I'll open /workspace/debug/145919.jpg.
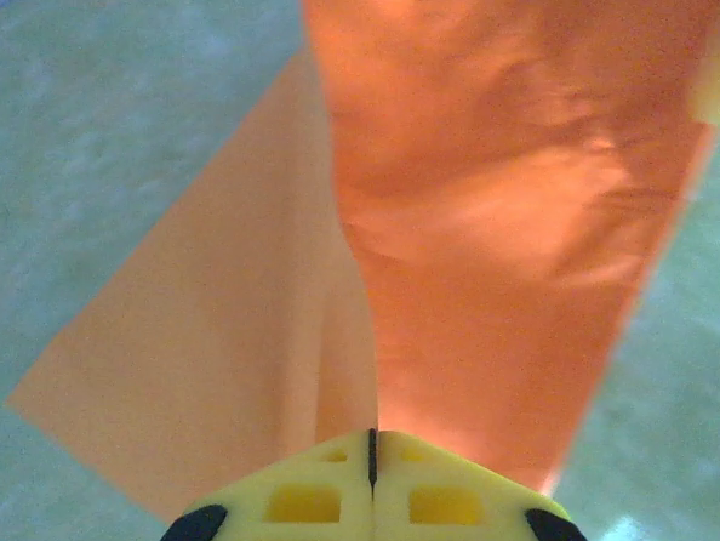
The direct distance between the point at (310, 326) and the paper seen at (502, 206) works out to 15 cm.
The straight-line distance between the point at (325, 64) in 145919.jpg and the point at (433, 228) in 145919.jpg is 15 cm.
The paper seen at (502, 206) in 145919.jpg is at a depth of 32 cm.
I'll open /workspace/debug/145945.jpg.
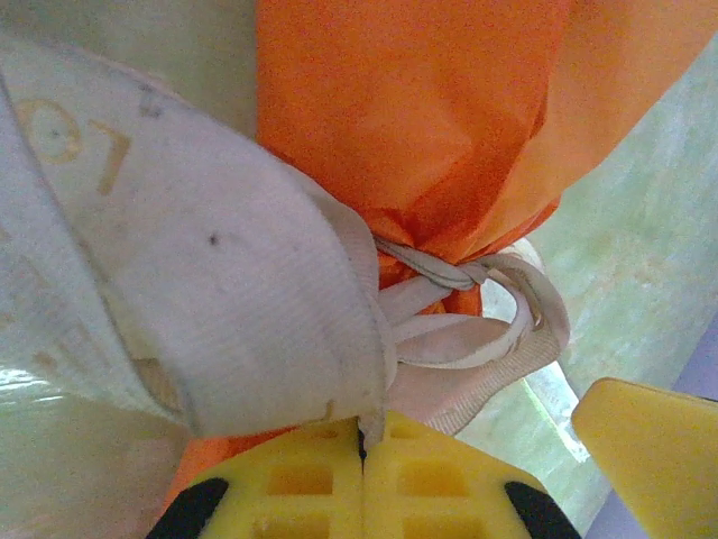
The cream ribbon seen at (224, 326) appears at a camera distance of 6 cm.
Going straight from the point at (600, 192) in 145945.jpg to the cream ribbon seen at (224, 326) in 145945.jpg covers 21 cm.
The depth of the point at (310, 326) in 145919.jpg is 29 cm.
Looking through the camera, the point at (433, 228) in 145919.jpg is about 31 cm away.
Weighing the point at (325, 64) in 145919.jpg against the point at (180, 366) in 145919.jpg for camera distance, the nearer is the point at (180, 366) in 145919.jpg.
